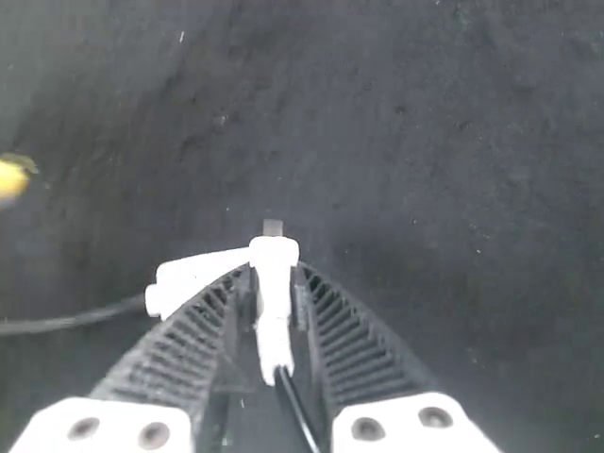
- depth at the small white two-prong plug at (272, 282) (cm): 12.3
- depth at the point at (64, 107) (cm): 19.6
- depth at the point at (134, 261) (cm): 18.7
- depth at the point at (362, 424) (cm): 7.5
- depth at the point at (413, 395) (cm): 8.0
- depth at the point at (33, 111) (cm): 19.6
